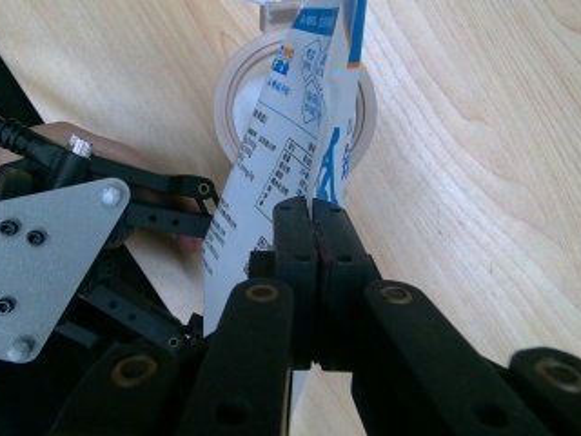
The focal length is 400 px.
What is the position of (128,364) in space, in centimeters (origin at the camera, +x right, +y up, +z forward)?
(-2.4, -2.2, 5.7)

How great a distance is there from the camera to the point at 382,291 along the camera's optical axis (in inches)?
2.96

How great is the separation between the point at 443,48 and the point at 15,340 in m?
0.306

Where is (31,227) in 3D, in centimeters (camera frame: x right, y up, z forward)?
(-8.3, -0.3, 12.3)

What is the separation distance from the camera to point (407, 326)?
0.214 ft

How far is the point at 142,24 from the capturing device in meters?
0.273

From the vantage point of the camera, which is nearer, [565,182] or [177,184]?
[177,184]

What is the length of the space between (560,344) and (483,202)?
0.124m

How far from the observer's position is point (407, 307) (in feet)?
0.230

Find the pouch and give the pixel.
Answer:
[289,137]

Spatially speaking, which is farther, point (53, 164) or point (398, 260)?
point (398, 260)

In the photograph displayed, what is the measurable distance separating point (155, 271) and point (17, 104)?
164mm

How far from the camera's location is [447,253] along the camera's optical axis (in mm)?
296

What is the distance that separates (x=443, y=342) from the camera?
0.061m

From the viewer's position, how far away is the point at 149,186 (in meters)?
0.175

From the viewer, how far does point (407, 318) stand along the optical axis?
67mm

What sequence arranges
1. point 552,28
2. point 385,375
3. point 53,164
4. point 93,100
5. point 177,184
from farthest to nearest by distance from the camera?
point 552,28 → point 93,100 → point 177,184 → point 53,164 → point 385,375

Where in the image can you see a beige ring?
[247,62]

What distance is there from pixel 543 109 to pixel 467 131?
59mm
